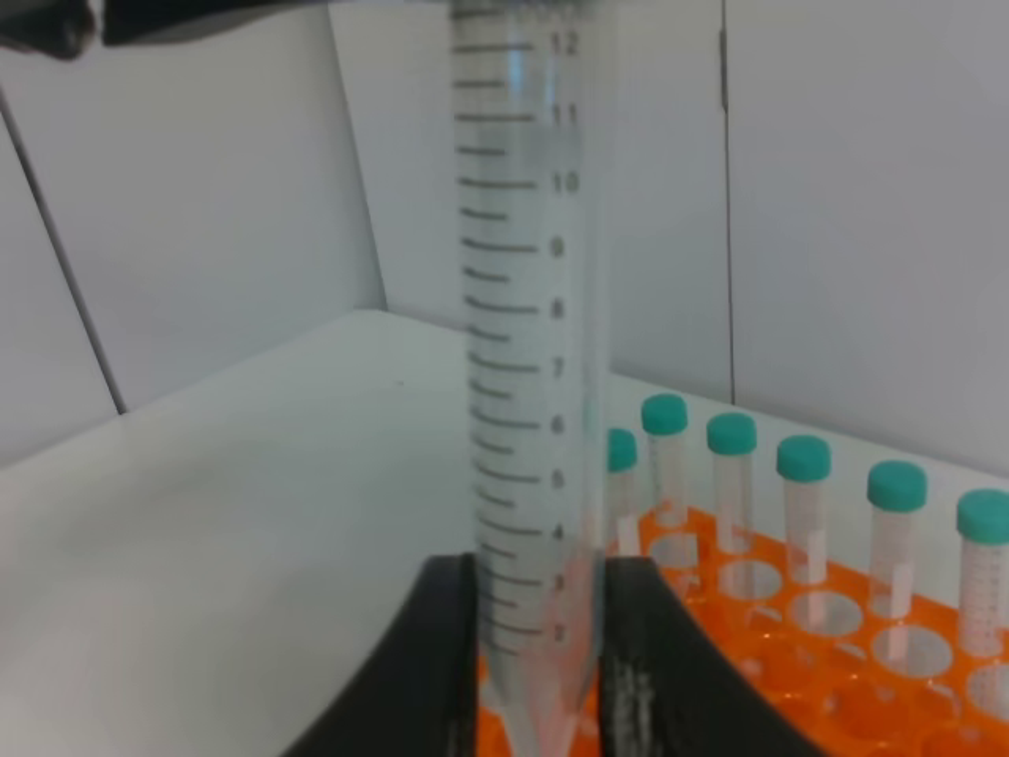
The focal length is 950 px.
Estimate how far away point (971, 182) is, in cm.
48.8
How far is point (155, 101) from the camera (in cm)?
72.8
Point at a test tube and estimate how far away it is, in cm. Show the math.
Pixel: (899, 484)
Endpoints: (897, 461), (897, 619)
Size in pixels = 619 - 461 = 158 px
Actual size ≈ 6.5 cm
Distance from the camera = focal length × actual size / size in pixels = 950 × 6.5 / 158 = 39.1 cm
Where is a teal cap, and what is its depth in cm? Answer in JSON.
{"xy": [982, 511], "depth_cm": 33.8}
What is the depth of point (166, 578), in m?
0.564
